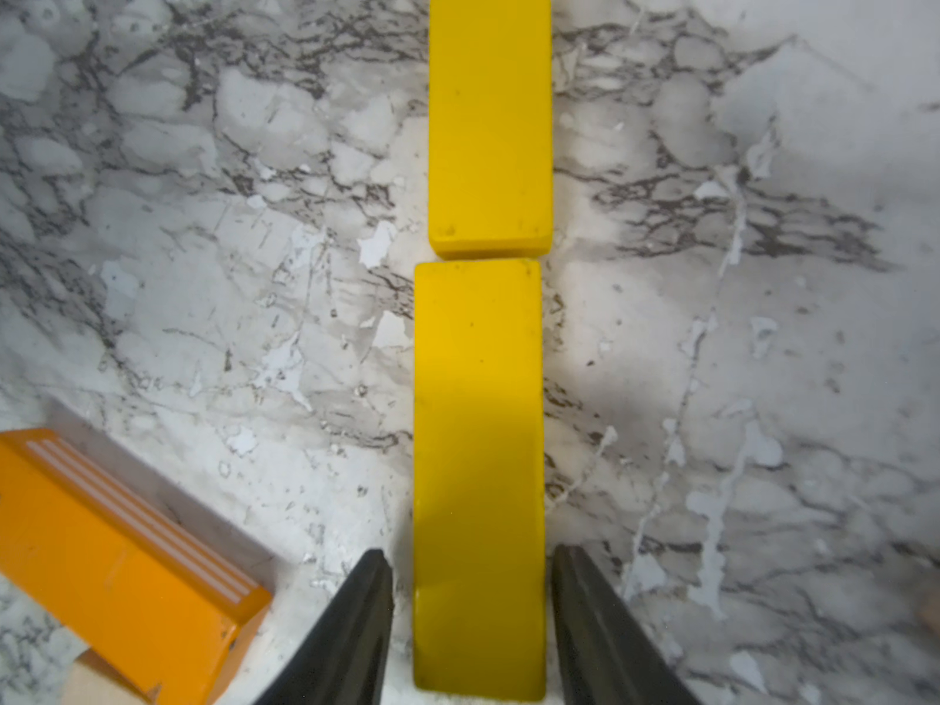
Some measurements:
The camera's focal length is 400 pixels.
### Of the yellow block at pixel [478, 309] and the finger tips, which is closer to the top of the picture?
The yellow block at pixel [478, 309] is closer to the top edge than the finger tips.

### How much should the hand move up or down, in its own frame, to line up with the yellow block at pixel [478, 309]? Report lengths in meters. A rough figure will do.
Go 0.06 m up.

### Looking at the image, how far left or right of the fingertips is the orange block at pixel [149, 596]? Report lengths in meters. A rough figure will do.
It comes to 0.08 m left.

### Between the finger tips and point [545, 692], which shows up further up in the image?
In the image, the finger tips appear further up.

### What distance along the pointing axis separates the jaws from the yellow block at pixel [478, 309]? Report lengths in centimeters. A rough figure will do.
Roughly 2 cm.

